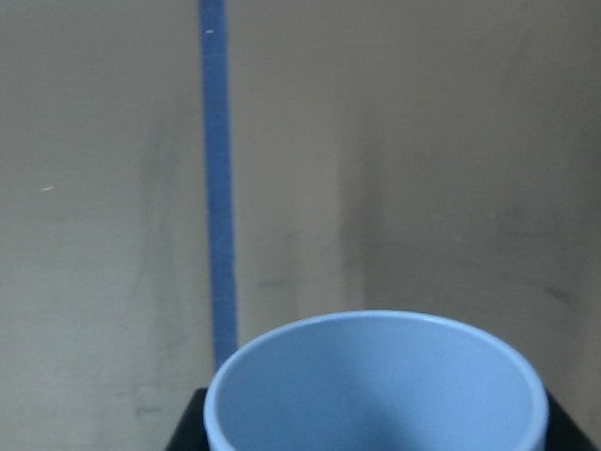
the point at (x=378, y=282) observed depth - 0.212 meters
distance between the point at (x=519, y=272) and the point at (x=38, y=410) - 0.198 meters
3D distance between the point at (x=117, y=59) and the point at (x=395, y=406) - 0.156 meters
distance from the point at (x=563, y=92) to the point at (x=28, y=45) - 0.201 meters
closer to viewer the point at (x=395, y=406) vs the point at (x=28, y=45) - the point at (x=395, y=406)
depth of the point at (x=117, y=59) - 0.205 meters
